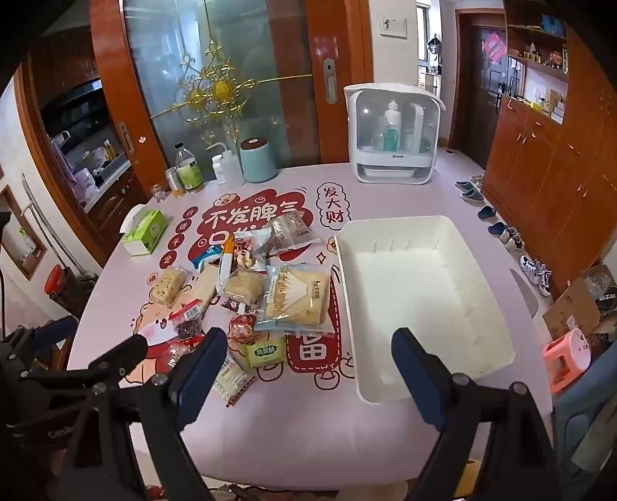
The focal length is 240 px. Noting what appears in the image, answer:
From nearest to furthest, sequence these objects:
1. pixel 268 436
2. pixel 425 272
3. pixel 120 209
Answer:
pixel 268 436 → pixel 425 272 → pixel 120 209

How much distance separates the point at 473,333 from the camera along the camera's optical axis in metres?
0.333

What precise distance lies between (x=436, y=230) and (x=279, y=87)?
2.120 feet

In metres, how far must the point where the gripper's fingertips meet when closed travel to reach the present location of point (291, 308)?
0.266

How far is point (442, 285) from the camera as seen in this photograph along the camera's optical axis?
1.360ft

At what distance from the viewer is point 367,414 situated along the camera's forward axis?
0.289m

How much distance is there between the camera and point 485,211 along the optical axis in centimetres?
160.0

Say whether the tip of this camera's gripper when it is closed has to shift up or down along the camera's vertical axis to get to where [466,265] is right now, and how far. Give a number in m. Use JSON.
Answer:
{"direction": "up", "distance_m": 0.036}

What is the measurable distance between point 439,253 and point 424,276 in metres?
0.078

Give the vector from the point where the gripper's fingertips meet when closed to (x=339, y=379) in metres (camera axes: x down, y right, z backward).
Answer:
(0.140, 0.046, -0.202)

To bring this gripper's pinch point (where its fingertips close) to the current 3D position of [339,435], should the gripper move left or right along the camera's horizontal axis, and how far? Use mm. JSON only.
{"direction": "right", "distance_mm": 42}

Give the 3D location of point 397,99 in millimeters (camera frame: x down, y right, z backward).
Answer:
(-453, 240, -496)

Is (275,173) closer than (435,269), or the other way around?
(435,269)

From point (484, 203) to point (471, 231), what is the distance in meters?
1.784

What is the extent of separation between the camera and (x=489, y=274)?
415 millimetres

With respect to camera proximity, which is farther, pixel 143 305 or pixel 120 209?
pixel 120 209

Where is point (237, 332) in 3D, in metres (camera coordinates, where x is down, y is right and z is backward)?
(0.113, -0.119, -0.369)

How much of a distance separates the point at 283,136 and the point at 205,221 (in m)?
0.412

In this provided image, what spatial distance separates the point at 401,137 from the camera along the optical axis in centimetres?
56.4

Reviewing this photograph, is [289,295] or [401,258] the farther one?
[401,258]

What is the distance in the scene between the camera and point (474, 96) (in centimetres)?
184.2

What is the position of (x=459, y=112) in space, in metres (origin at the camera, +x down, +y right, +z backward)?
(-2.020, 1.993, -2.160)

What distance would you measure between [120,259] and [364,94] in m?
0.862

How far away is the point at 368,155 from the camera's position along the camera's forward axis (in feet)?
1.920

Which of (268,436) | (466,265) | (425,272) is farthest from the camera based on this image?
(425,272)

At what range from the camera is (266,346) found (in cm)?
36.3

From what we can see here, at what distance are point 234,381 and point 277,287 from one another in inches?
7.08
